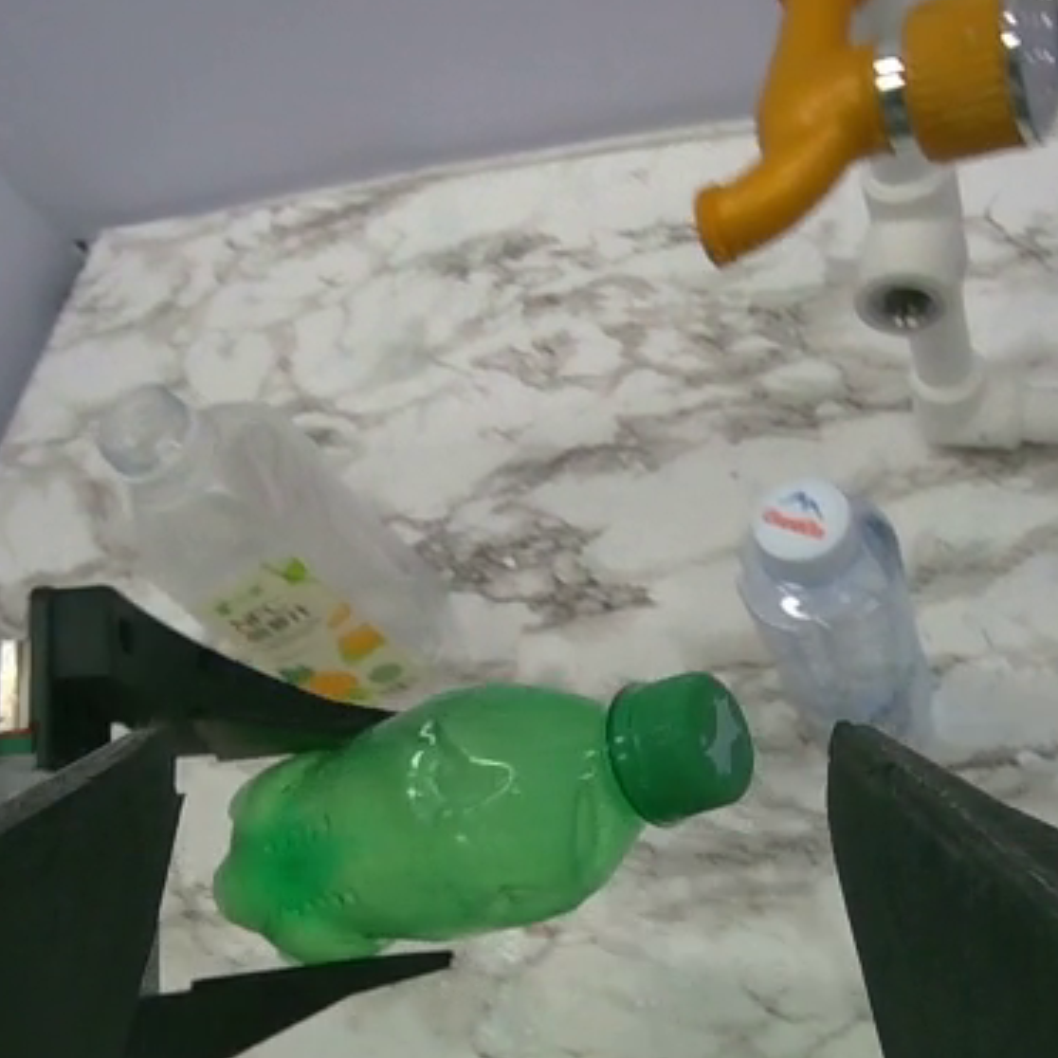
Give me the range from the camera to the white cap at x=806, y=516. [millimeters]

Approx. 354 millimeters.

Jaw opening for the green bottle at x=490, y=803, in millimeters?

Approx. 55 millimeters.

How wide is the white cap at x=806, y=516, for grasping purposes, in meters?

Approx. 0.030 meters.

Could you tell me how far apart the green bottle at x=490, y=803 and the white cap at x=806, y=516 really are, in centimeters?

Approx. 15.8 centimeters.

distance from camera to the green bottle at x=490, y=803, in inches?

Approx. 9.9 inches.

